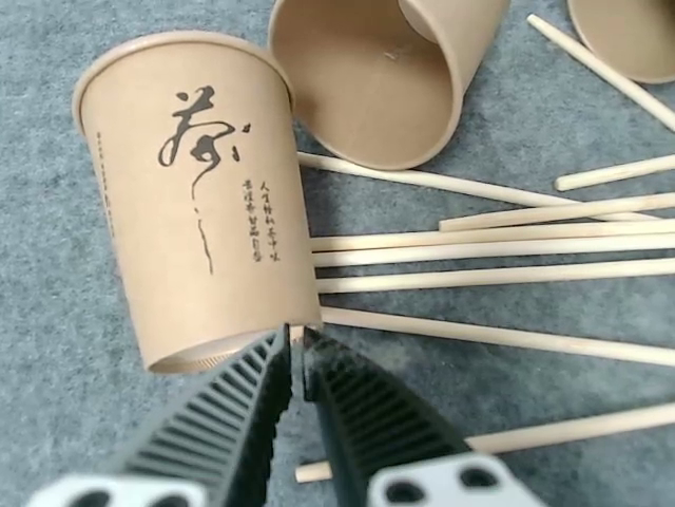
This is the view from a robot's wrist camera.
Point (467,247) appears at a camera distance of 0.157 m.
The photo places point (424,241) at a depth of 0.159 m.
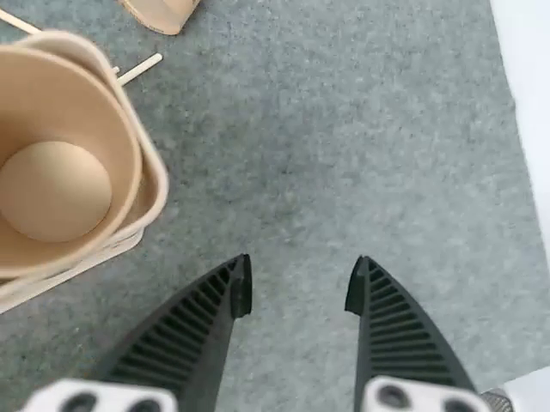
Point (485,385) appears at a camera distance of 0.368 m.
The photo places point (88,22) at a depth of 0.290 m.
